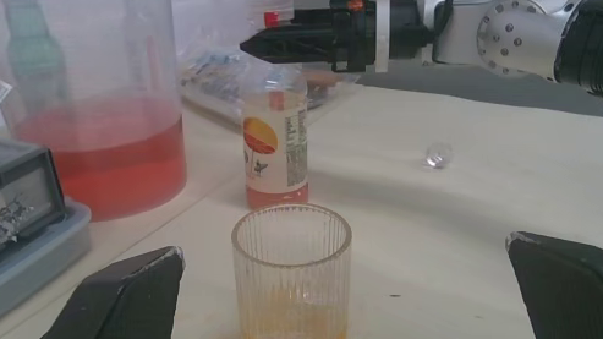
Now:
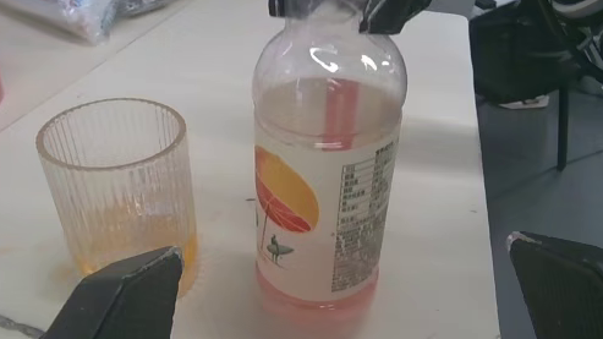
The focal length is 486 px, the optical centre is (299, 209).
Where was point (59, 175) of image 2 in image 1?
[245, 265]
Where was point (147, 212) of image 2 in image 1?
[311, 303]
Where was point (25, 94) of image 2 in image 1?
[203, 180]
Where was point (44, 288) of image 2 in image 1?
out of view
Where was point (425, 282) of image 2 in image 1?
out of view
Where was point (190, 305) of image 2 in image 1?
out of view
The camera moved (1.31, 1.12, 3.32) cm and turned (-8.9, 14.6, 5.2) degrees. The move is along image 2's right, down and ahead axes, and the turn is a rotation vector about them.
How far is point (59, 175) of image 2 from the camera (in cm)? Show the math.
In image 1: (245, 265)
Lens distortion: small
With the camera's turn undone = (245, 265) rotated by (8.9, -14.6, -5.2) degrees = (116, 201)
Parallax in x = 116 - 59 = 57 px
Pixels from centre = 116 - 299 = -183 px
Depth = (focal length * move right - pixels from centre * move ahead) / parallax = (486 * 1.31 - (-183) * 3.32) / 57 = (636.66 - (-607.56)) / 57 = 1244.22 / 57 = 21.8 cm
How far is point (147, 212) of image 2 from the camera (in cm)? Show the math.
In image 1: (311, 303)
Lens distortion: small
With the camera's turn undone = (311, 303) rotated by (8.9, -14.6, -5.2) degrees = (191, 232)
Parallax in x = 191 - 147 = 44 px
Pixels from centre = 191 - 299 = -108 px
Depth = (focal length * move right - pixels from centre * move ahead) / parallax = (486 * 1.31 - (-108) * 3.32) / 44 = (636.66 - (-358.56)) / 44 = 995.22 / 44 = 22.6 cm
